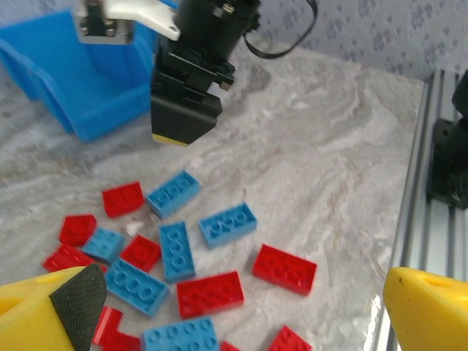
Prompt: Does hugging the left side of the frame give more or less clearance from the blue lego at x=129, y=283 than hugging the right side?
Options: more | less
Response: less

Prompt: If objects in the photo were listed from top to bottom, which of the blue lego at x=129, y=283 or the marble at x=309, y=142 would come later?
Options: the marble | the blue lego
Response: the blue lego

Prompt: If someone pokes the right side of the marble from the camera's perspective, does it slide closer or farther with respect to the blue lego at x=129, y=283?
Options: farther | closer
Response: closer

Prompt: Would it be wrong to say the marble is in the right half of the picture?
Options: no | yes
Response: no

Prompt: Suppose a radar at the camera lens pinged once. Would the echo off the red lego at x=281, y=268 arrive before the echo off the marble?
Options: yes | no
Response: yes

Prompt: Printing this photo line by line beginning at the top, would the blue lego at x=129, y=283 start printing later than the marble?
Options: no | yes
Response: yes

